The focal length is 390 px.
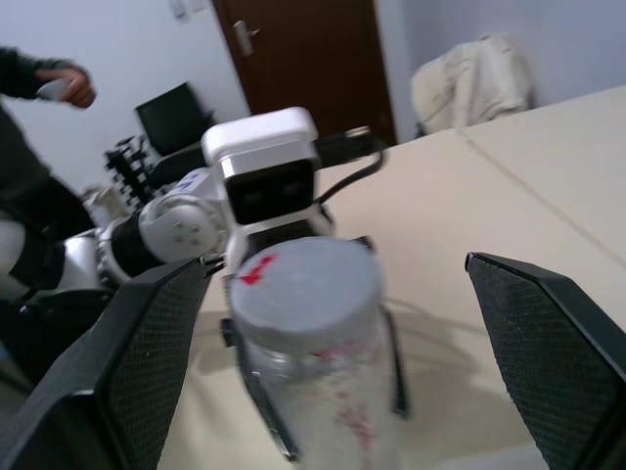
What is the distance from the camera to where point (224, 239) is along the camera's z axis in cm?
26.9

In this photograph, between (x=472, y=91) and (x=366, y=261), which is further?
(x=472, y=91)

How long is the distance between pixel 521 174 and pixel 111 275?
0.471 m

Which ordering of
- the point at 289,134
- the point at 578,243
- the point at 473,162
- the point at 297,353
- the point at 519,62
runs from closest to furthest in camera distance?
1. the point at 297,353
2. the point at 289,134
3. the point at 578,243
4. the point at 473,162
5. the point at 519,62

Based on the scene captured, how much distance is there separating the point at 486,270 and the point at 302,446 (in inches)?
3.33

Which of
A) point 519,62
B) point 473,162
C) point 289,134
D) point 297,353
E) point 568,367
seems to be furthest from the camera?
point 519,62

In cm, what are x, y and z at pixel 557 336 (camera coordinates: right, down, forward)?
(4.4, 1.8, 6.7)

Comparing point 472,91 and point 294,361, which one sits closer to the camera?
point 294,361

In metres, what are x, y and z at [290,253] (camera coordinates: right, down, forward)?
(-0.006, 0.006, 0.130)

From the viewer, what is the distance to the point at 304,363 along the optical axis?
0.105 meters

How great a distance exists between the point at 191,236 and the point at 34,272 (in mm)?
128

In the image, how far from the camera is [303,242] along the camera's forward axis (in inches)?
5.30

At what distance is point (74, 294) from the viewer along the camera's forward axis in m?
0.288

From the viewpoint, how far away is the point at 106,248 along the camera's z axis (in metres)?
0.289

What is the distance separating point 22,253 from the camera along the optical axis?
27.9 centimetres

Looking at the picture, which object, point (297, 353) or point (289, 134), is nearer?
point (297, 353)

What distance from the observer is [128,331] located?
6.3 cm

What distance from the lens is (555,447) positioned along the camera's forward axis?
0.070 meters

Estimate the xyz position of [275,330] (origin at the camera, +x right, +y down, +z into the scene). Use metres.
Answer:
(-0.009, 0.025, 0.102)

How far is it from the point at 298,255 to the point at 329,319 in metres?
0.033

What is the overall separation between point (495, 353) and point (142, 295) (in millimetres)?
80

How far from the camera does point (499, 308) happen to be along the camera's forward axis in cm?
8.7

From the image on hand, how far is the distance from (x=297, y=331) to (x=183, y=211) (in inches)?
7.15
